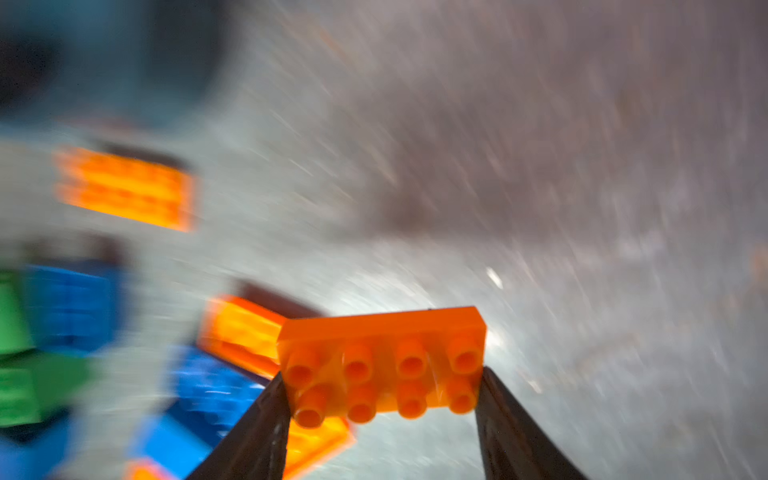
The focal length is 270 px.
If I stand where the camera is, which way do I move my hand to go from the orange brick at (241, 327) to the orange lego at (364, 365), right or left?
Answer:
right
If I want a cropped picture showing the orange brick at (241, 327) without the orange lego at (364, 365), should I cut from the right or left side?
Answer:
right
